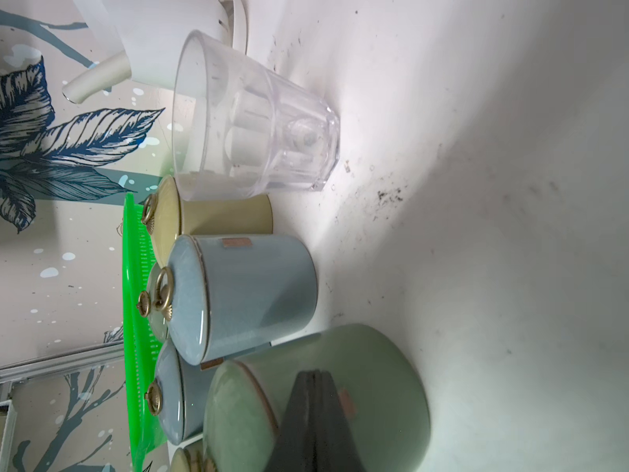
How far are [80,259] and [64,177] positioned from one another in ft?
0.705

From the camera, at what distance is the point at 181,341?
16.5 cm

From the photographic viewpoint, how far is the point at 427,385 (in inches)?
5.33

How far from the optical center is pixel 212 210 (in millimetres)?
216

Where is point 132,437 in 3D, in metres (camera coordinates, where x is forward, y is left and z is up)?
(0.430, 0.297, -0.306)

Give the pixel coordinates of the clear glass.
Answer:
[254, 118]

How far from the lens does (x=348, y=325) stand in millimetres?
165

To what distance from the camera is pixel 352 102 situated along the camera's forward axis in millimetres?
171

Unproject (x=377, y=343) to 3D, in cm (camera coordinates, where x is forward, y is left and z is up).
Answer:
(14.2, -3.4, -5.3)

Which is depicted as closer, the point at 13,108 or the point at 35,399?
the point at 13,108

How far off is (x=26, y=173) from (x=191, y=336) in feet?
1.865

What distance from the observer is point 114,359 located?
0.852 m

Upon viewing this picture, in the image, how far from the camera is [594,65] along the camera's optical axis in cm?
8.7

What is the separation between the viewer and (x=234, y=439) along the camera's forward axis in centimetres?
9.9

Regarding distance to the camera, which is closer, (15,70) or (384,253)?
(384,253)

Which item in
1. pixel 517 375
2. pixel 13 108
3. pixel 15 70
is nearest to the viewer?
pixel 517 375

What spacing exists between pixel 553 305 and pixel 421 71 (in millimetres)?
112

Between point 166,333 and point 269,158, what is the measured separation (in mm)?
203
